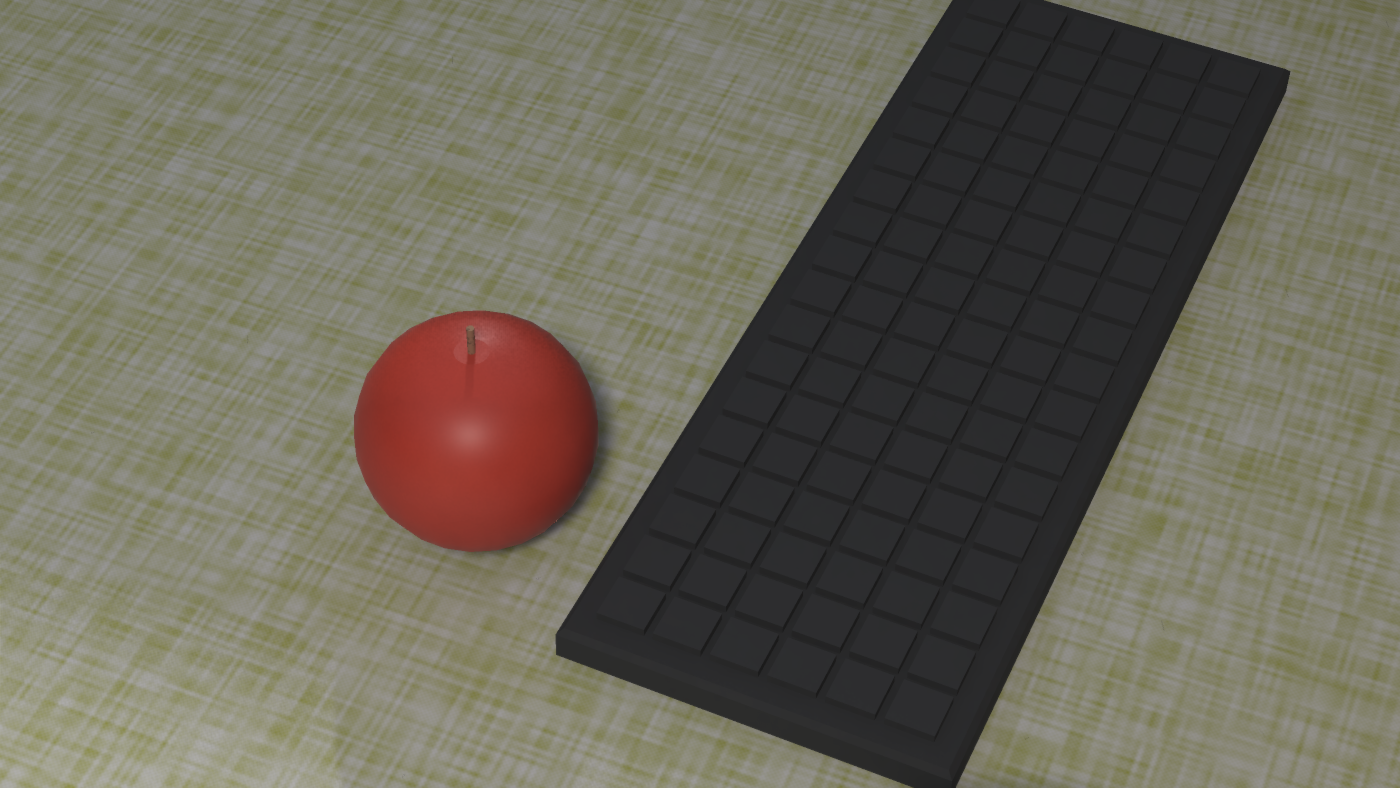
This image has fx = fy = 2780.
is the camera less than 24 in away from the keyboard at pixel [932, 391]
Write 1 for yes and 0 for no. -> 0
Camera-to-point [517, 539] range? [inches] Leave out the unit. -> 34.2
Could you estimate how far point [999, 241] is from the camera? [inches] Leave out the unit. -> 38.4
